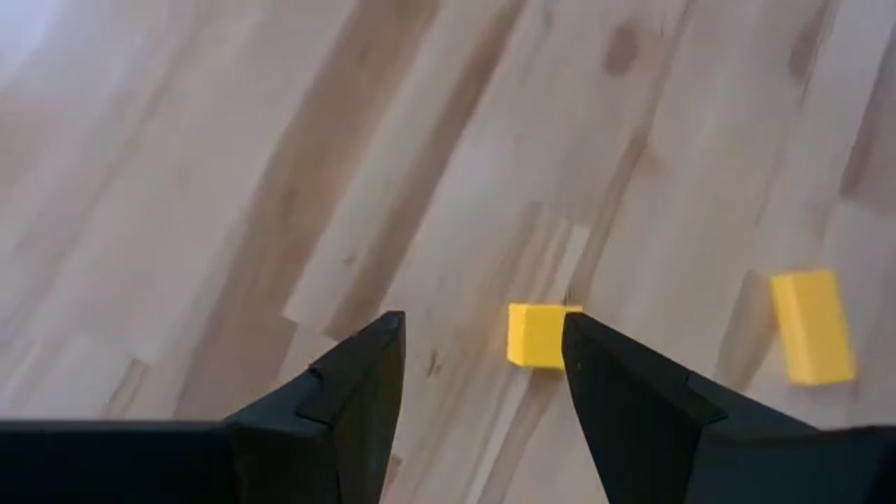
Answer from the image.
The lateral move that lines the hand up with the cube located at <536, 336> is 3 centimetres right.
In the tool frame, the cube located at <536, 336>'s up/down displacement from the approach line is 6 centimetres down.
The fingertips would draw level with the cube located at <536, 336> after a forward move of 10 centimetres.
